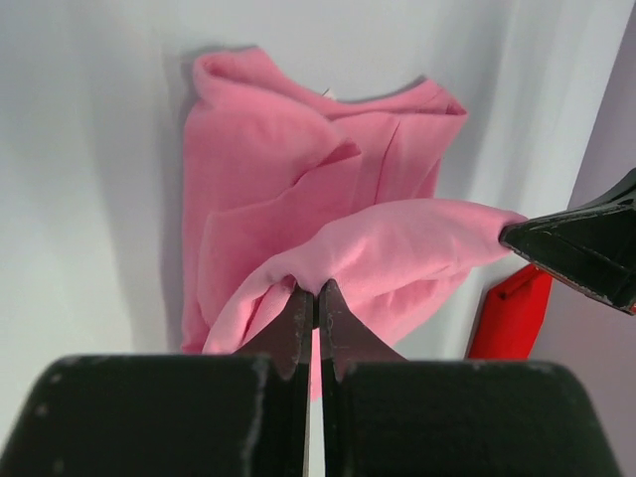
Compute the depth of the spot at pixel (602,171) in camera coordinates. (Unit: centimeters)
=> 60 centimeters
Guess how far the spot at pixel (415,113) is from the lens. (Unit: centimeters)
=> 29 centimeters
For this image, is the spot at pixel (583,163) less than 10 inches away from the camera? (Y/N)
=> N
